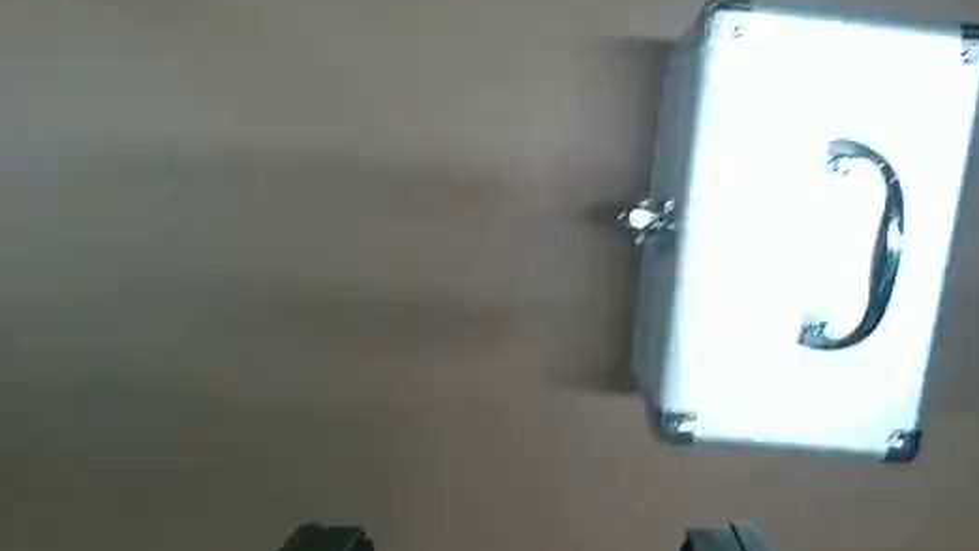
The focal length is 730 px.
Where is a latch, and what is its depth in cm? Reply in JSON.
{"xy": [645, 219], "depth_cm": 45.2}
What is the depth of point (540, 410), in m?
0.570
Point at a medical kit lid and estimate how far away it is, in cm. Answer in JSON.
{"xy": [758, 290], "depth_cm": 42.6}
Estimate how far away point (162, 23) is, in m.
0.510
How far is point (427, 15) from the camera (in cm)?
51.4
